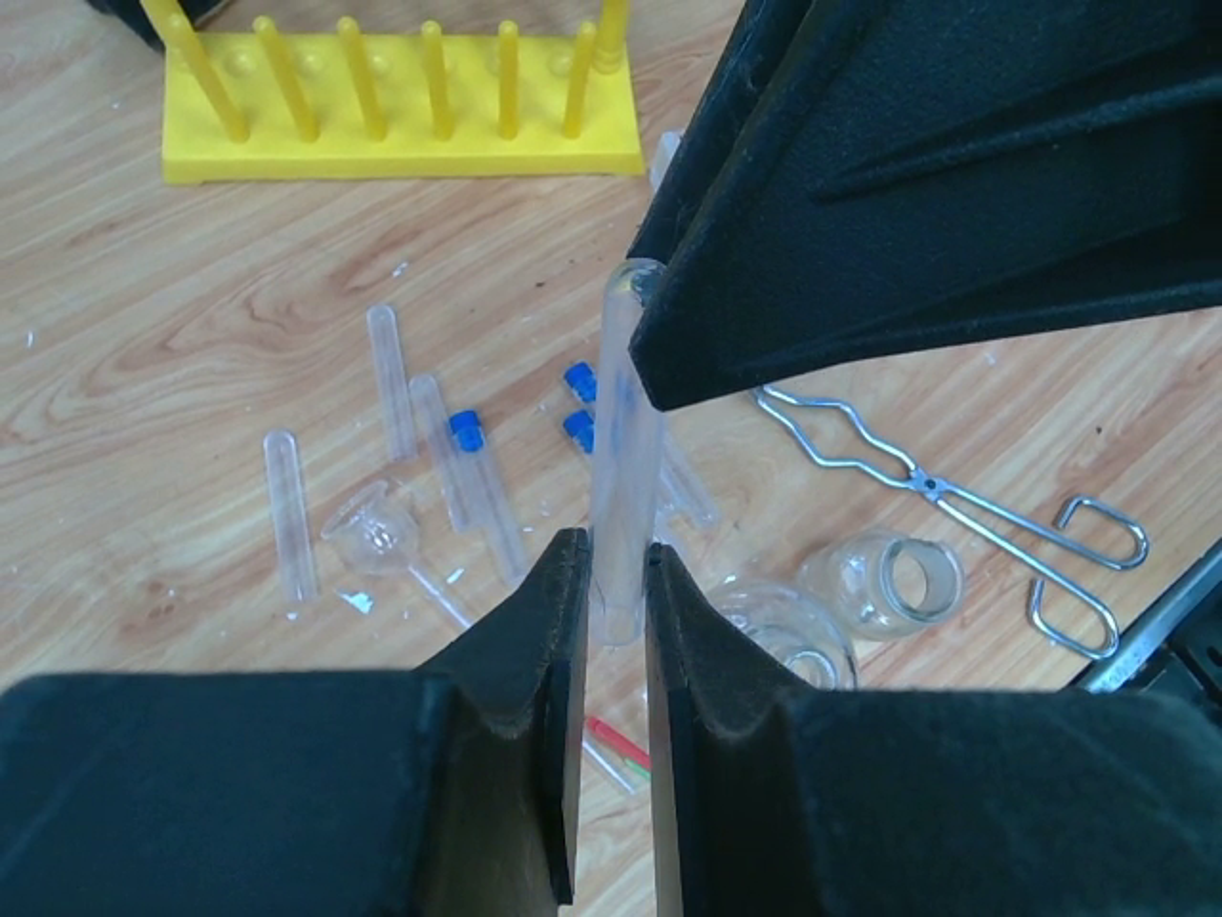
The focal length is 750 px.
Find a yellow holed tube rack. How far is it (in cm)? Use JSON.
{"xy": [264, 104], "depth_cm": 36.0}
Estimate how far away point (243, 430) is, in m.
0.34
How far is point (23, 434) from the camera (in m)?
0.32
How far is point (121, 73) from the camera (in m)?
0.37
